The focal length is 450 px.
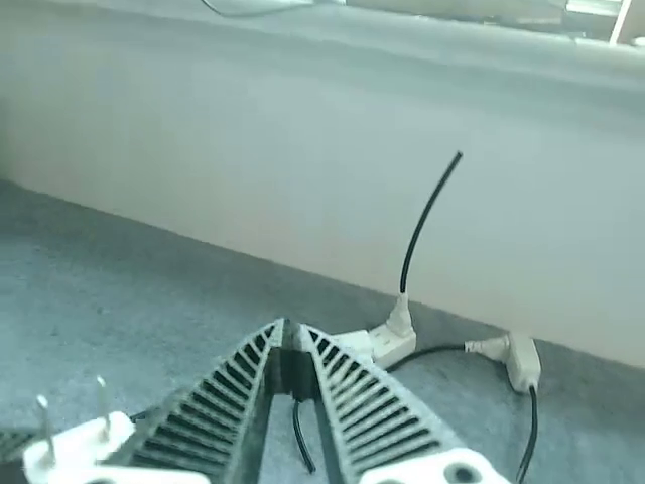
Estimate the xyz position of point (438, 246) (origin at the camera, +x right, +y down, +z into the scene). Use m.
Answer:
(0.105, 0.003, 0.456)

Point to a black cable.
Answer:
(297, 429)

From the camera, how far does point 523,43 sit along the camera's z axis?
0.340 metres

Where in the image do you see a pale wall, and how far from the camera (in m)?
[303, 151], 0.465 m

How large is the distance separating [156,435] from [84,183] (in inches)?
23.27

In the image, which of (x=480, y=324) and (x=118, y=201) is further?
(x=118, y=201)

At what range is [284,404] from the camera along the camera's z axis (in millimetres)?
336

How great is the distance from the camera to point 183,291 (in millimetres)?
451

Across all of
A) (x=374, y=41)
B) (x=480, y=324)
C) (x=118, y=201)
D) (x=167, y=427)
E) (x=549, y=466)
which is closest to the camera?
(x=167, y=427)

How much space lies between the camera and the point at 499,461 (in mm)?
315

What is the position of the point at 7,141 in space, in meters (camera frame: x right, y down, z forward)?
(-0.431, -0.134, 0.599)

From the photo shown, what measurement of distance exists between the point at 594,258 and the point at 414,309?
17.2cm

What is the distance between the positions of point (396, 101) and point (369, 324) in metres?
0.210

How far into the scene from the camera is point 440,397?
1.193 feet

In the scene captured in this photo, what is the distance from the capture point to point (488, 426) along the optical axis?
0.343 m

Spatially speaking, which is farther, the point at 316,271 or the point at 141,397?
the point at 316,271

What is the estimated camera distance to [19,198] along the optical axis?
604 millimetres

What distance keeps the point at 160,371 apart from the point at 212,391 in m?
0.289

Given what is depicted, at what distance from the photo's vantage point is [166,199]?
1.798 ft

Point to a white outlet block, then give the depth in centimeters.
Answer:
(378,344), 38.1 centimeters
